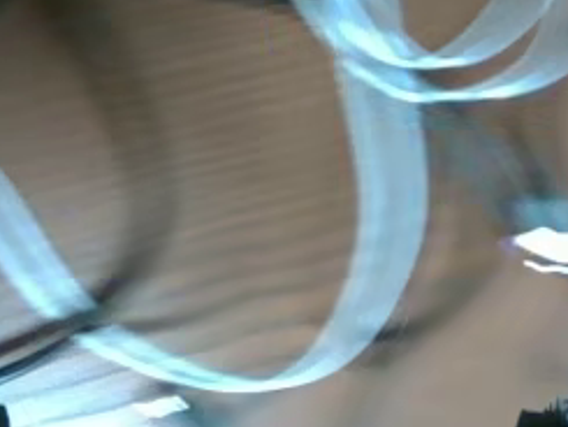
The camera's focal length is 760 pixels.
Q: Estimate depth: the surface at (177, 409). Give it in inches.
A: 9.2 inches.
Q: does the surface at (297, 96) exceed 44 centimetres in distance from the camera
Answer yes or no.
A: No.
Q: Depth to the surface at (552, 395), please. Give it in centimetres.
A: 30.1 centimetres.
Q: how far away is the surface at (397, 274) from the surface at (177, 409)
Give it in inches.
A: 3.5 inches.
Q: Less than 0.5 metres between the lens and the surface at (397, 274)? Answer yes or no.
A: Yes.
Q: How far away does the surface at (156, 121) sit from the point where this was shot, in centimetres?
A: 22.8 centimetres.
